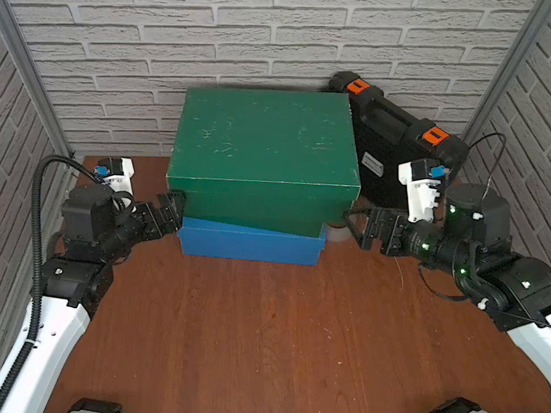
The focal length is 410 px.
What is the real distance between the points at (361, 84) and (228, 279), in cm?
57.4
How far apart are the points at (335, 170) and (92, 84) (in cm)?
71.6
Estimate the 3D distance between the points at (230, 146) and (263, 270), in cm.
36.4
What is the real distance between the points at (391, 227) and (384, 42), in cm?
59.9
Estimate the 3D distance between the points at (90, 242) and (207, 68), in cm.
64.9
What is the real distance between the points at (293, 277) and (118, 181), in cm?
50.5
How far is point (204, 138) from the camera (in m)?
0.77
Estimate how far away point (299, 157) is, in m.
0.74
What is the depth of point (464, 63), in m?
1.04
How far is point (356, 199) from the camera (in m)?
0.72
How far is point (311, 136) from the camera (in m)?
0.78
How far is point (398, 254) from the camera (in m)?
0.60
